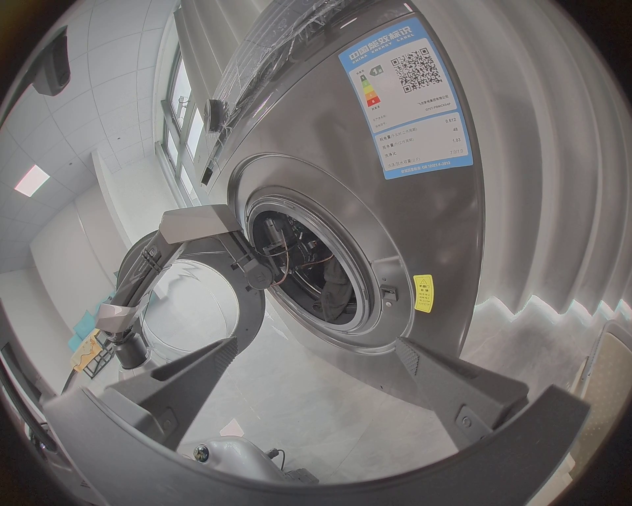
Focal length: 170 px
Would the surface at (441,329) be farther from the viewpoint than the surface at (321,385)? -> No.
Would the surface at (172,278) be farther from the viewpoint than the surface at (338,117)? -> Yes.
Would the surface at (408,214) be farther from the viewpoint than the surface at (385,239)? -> No.
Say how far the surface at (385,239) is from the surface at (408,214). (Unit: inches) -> 1.5
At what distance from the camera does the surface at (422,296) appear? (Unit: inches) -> 6.4
